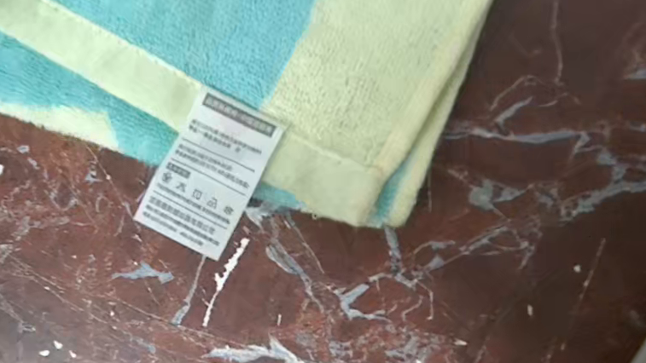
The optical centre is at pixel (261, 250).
Along the camera axes (x right, y down, z forward), how far is the white care label from the camera in each direction? Give signed values in m. [-0.017, -0.021, 0.188]
